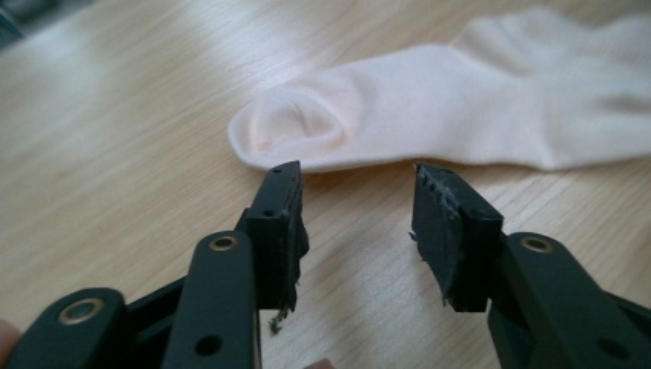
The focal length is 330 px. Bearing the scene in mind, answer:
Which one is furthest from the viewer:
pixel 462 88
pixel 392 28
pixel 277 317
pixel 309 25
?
pixel 309 25

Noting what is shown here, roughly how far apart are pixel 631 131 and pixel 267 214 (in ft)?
0.442

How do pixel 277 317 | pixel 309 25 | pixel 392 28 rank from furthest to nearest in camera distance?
pixel 309 25 → pixel 392 28 → pixel 277 317

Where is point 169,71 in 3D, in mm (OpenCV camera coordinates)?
(-106, -77, 225)

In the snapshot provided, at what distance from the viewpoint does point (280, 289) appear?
0.074 meters

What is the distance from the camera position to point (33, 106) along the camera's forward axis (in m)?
0.245

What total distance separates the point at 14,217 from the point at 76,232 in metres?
0.050

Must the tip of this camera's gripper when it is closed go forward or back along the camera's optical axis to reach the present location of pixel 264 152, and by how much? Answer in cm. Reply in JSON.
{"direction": "forward", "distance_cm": 2.9}

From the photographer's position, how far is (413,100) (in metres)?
0.134

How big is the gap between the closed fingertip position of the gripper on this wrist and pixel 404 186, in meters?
0.025

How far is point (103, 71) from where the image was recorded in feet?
0.815

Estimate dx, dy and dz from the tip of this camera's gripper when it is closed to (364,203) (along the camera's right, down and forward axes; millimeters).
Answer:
(5, 5, 19)

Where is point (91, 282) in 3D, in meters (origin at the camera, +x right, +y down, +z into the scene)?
(-0.101, 0.042, 0.143)

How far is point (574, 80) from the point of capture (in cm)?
13.8

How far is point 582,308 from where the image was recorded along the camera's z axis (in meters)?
0.050

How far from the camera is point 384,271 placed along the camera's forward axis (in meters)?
0.114

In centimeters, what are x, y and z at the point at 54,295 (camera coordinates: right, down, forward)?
(-11.8, 4.8, 14.4)

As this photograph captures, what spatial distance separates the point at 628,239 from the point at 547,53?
0.300 feet

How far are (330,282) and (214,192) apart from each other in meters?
0.072

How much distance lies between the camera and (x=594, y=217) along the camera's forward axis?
107mm

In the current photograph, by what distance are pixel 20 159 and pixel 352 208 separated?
221 millimetres

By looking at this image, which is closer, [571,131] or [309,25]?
[571,131]

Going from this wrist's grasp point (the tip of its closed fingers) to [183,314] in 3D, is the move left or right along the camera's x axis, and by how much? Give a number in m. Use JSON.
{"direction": "left", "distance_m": 0.032}

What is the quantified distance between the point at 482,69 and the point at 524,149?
4.7cm

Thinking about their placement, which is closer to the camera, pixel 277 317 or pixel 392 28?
pixel 277 317

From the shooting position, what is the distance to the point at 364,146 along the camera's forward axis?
0.405 ft
